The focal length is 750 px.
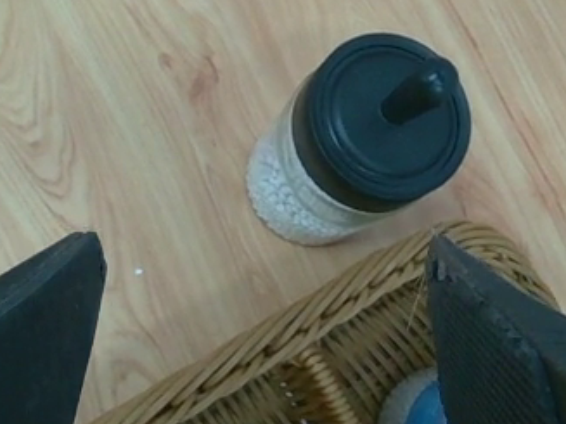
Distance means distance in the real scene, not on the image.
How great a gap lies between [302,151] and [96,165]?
0.119 meters

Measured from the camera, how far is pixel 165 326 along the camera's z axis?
0.338 m

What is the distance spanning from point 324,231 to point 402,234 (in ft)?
0.226

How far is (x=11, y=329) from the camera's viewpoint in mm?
103

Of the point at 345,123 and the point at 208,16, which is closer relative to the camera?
the point at 345,123

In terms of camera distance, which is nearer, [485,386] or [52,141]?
[485,386]

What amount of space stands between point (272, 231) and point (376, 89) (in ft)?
0.371

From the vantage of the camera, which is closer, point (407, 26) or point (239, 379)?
point (239, 379)

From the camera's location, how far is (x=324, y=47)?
15.02 inches

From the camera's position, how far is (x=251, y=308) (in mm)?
349

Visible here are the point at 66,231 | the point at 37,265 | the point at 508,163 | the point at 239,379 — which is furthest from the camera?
the point at 508,163

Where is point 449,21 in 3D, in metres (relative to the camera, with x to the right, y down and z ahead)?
(0.092, -0.105, 0.402)

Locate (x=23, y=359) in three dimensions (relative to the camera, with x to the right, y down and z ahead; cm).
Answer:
(-3.7, 2.1, 10.8)

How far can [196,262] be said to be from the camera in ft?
1.137

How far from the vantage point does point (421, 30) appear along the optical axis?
397 millimetres

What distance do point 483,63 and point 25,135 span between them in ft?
0.792

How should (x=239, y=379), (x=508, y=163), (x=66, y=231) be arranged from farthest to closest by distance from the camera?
(x=508, y=163)
(x=66, y=231)
(x=239, y=379)

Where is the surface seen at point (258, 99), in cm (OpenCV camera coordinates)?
(-1.2, -5.6, 36.8)

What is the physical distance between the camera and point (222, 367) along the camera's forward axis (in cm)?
27.9

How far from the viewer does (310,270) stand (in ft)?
1.178

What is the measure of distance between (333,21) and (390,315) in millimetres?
154

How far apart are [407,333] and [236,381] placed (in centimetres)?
10.4

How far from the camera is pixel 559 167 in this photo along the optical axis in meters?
0.402
